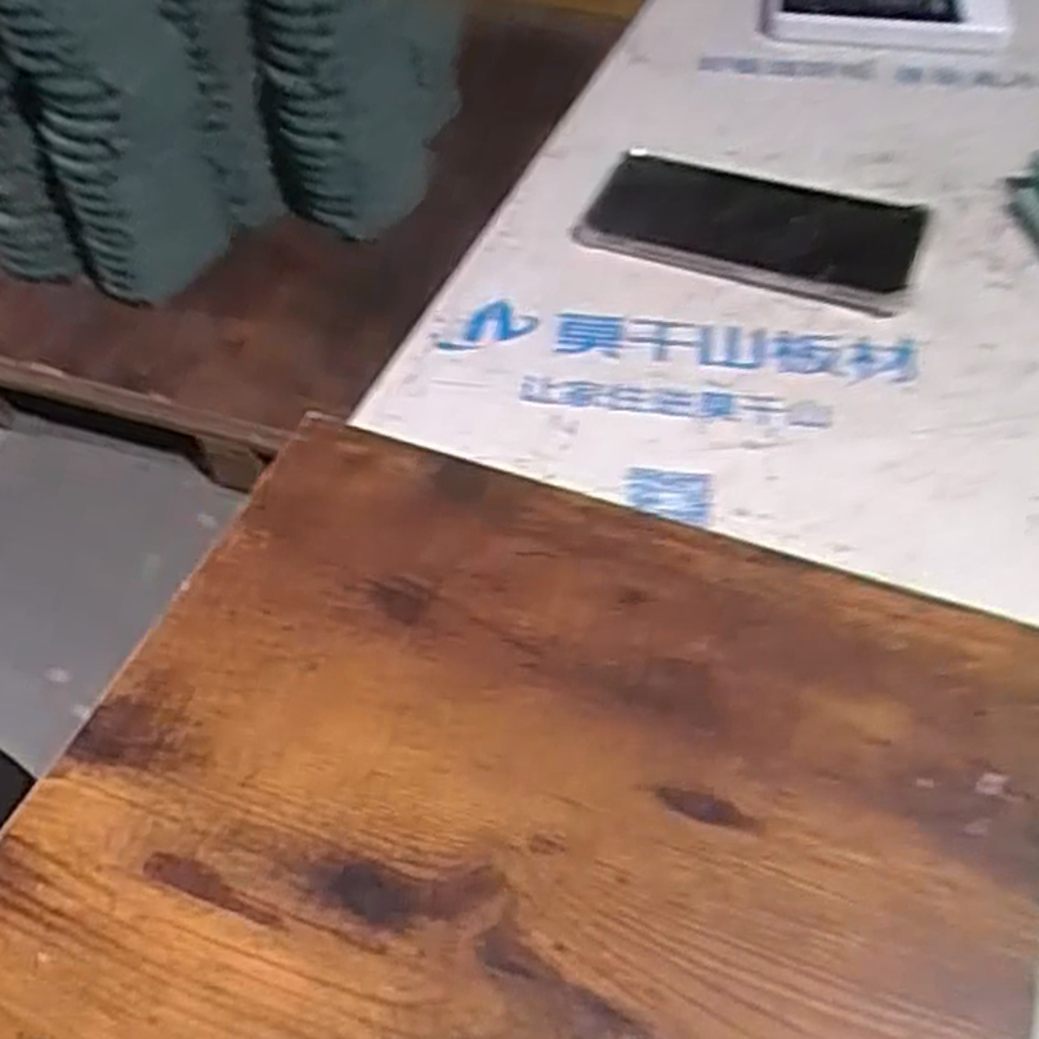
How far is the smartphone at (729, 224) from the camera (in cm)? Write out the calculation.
Opposite edges: (599, 190), (913, 265)
True span across the view ≈ 16.1 cm
Apparent span = √((913 - 599)² + (265 - 190)²) = 323 px
Focal length ≈ 1090 px
Depth = focal length · true span / apparent span = 1090 · 16.1 / 323 = 54.3 cm
